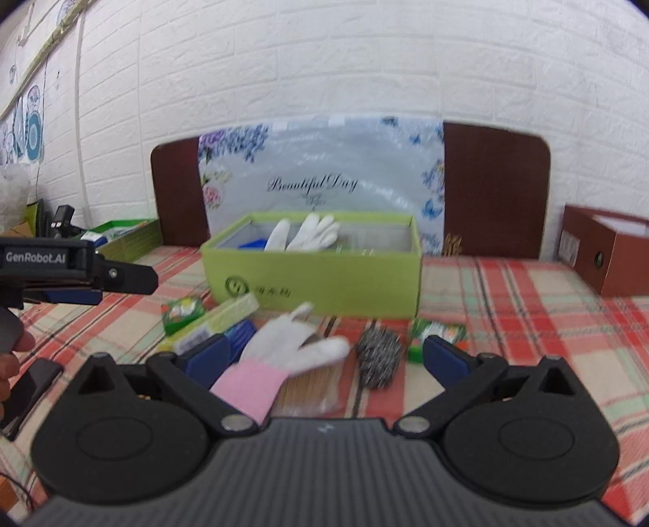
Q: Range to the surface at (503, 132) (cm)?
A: approximately 41.6 centimeters
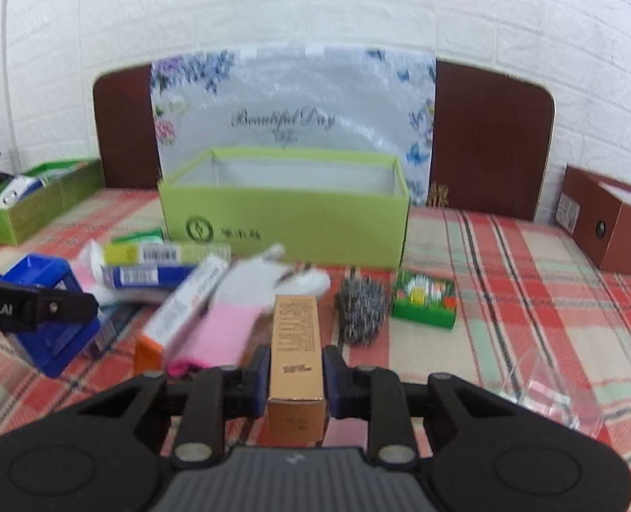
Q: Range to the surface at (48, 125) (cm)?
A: approximately 60.3 centimeters
